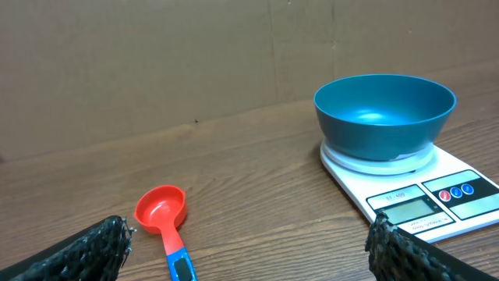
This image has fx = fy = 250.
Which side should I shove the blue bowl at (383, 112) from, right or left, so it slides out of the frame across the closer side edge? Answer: left
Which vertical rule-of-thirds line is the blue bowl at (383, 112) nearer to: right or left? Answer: right
